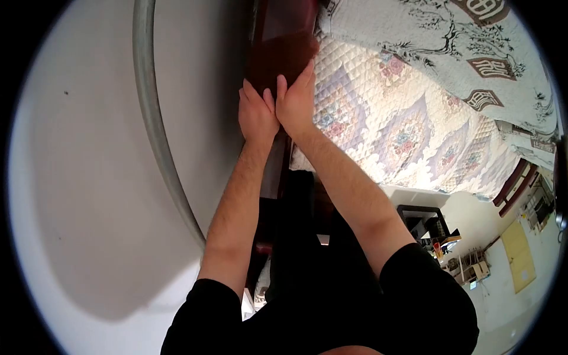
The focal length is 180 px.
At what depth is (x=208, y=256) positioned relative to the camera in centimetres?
28.7

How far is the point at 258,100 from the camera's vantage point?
13.63 inches

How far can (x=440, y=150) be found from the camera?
53.3 cm

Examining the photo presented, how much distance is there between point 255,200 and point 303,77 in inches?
10.28

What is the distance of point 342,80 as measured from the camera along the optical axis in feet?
1.44

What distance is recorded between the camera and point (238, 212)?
12.80 inches

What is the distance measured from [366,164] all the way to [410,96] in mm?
297

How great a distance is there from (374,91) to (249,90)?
34.8cm

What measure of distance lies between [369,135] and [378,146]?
61mm

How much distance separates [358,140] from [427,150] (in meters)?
0.29

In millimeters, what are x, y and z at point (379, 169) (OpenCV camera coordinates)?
(346, -43, 646)

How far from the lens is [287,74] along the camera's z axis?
32.1 centimetres

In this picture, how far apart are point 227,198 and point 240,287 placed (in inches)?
6.59

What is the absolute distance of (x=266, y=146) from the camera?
1.228ft

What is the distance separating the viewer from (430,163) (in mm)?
583

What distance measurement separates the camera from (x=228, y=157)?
0.53 metres

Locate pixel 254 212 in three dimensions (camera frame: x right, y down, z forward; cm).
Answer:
(-6.9, 6.2, 35.3)

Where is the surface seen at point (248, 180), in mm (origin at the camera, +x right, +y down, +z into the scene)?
(-79, -2, 347)
